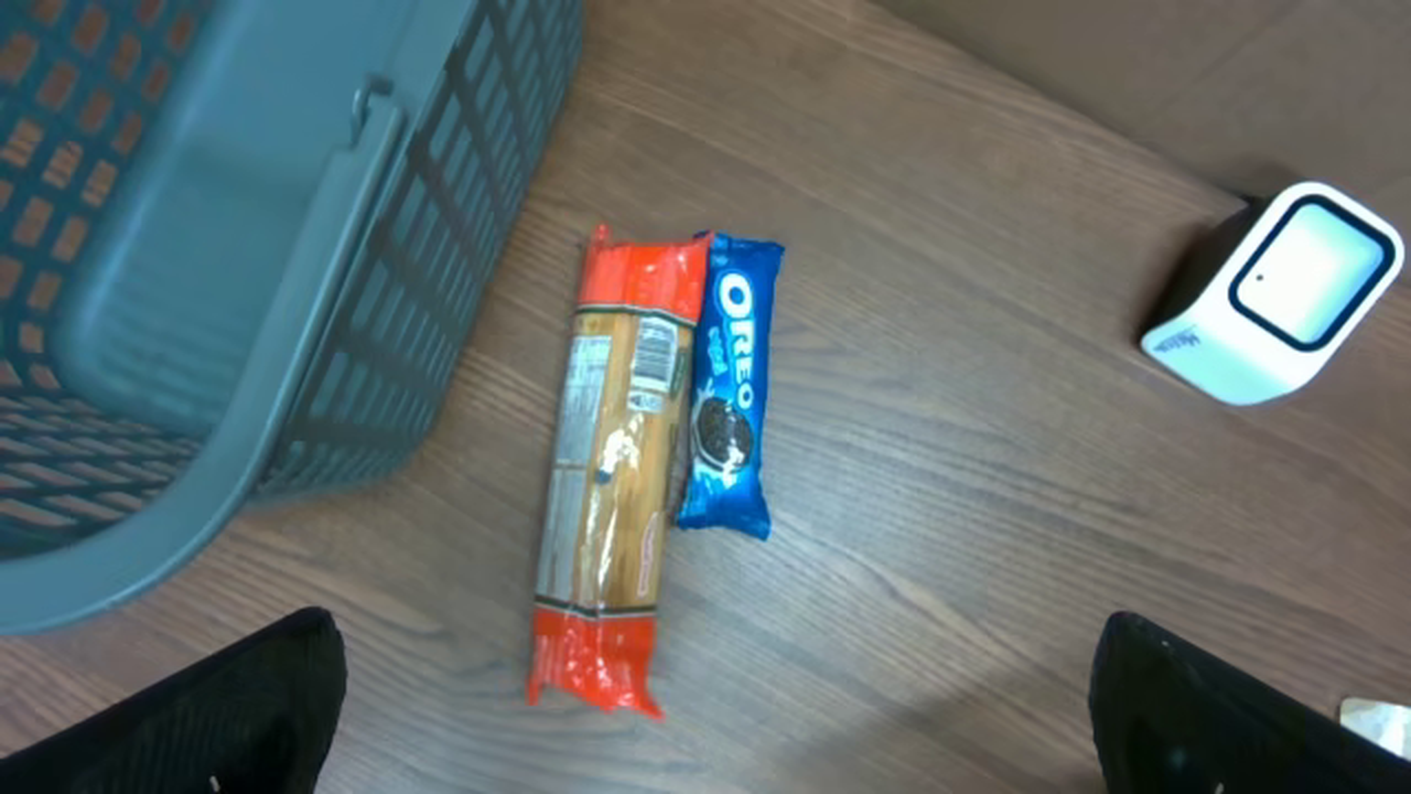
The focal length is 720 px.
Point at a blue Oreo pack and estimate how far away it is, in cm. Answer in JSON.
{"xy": [733, 331], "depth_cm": 45.1}
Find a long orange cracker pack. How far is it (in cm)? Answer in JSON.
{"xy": [644, 279], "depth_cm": 44.3}
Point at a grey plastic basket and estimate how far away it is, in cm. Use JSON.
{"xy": [272, 153], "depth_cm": 47.2}
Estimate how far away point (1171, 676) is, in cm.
7.4
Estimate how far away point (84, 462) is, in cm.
31.1
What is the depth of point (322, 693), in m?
0.085
